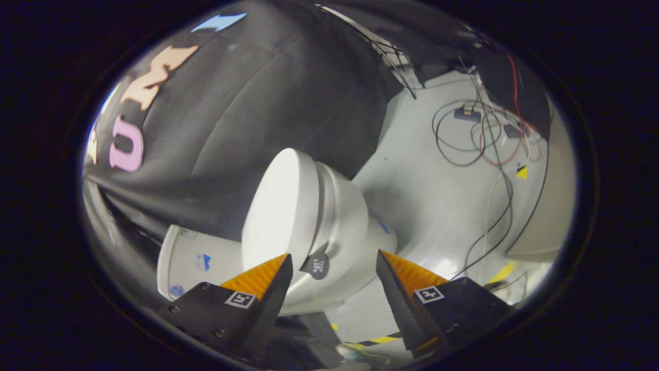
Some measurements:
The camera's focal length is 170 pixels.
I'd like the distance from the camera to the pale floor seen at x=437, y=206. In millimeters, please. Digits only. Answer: 443
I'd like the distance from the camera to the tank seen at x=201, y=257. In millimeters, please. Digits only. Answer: 367
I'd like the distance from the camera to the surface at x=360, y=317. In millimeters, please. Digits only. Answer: 426
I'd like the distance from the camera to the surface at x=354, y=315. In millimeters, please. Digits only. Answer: 444
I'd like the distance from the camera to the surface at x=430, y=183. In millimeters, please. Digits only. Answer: 494
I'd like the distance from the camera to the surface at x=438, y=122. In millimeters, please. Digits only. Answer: 525
